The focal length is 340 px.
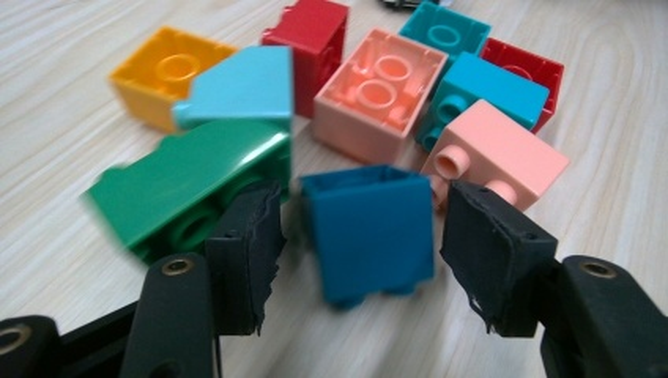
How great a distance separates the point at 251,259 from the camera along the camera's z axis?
6.6 cm

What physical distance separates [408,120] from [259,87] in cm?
4.7

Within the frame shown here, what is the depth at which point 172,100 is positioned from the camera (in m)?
0.111

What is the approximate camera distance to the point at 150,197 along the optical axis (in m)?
0.080

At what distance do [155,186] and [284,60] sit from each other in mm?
56

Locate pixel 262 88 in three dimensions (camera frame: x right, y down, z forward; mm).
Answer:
(-21, -30, 101)

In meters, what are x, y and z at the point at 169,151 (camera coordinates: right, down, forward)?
(-0.041, -0.009, 0.085)

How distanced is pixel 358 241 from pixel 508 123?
53 millimetres

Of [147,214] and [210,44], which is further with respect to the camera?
[210,44]

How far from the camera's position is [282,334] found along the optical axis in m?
0.097

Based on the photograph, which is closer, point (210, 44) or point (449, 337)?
point (449, 337)

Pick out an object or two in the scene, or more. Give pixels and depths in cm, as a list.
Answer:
- dark blue brick [371,232]: 9.1 cm

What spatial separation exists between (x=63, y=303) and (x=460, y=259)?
0.109 meters

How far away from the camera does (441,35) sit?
0.143m

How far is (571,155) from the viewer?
14.2cm

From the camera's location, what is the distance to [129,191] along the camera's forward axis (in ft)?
0.262

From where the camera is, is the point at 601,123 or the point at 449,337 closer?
the point at 449,337

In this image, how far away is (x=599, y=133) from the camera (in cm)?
15.1
